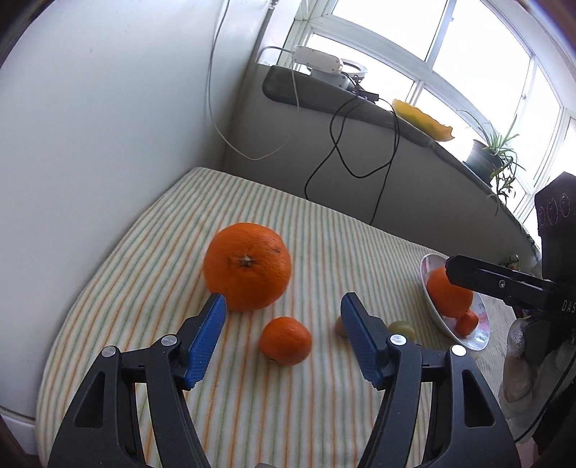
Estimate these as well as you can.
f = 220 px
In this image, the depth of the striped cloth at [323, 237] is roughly 287 mm.
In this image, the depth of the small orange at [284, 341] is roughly 137 mm.
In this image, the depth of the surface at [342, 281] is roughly 241 mm.
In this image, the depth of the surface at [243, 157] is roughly 509 mm.
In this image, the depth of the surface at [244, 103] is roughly 429 mm.
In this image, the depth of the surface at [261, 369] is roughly 144 mm.
